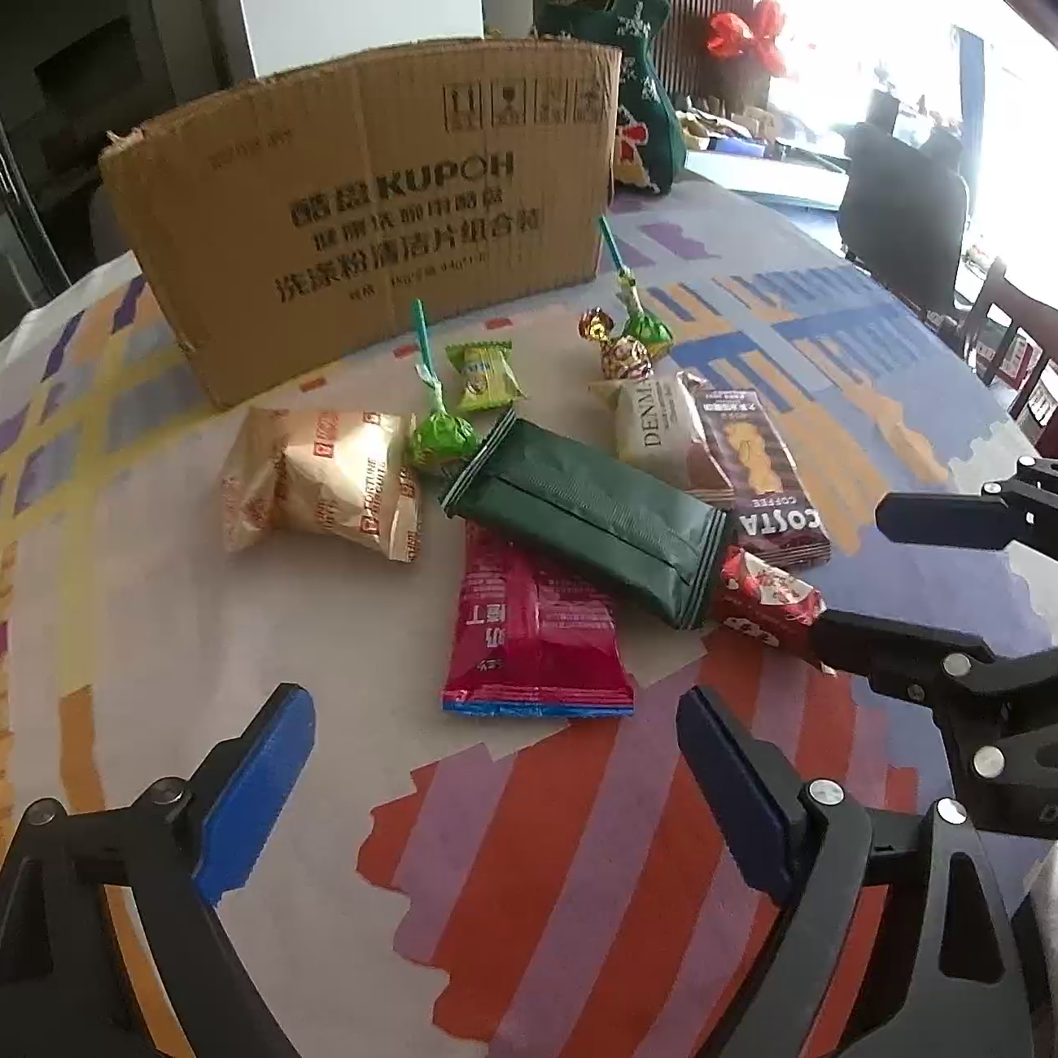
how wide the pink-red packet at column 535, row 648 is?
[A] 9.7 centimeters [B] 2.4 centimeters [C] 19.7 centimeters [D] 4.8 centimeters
D

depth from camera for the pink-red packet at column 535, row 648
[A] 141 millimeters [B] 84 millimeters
A

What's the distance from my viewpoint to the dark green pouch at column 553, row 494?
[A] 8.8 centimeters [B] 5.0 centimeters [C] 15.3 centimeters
C

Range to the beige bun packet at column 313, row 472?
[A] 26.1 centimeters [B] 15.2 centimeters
B

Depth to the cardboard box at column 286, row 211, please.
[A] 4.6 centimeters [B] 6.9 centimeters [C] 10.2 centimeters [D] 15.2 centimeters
D

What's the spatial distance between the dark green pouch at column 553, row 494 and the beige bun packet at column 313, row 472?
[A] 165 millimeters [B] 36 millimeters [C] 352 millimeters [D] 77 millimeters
D

